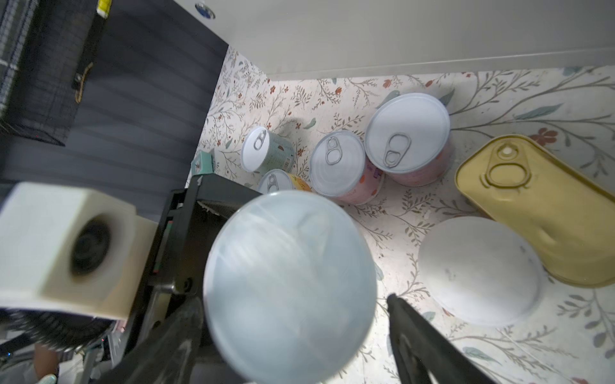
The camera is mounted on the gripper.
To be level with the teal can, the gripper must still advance 266 millimetres.
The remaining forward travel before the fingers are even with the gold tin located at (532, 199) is 68 millimetres.
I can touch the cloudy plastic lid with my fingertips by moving 2 millimetres to the left, 11 millimetres up and 4 millimetres forward.
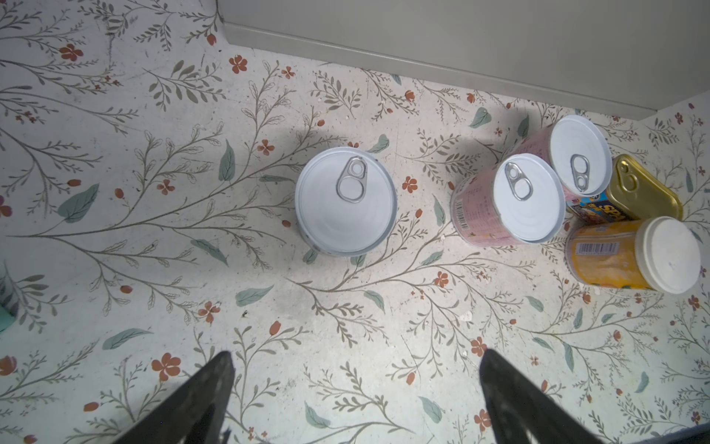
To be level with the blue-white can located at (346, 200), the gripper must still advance 106 millimetres.
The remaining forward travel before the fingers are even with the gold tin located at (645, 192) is 186 millimetres.
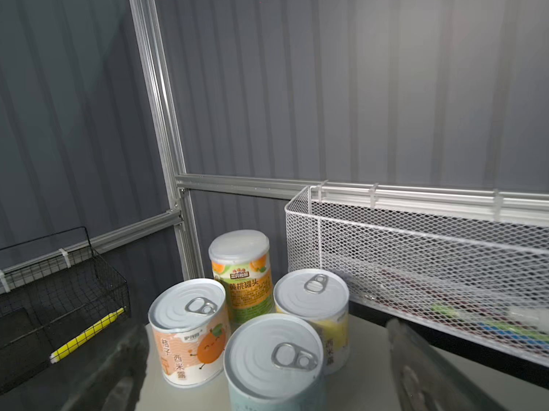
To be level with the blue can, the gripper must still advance 43 millimetres.
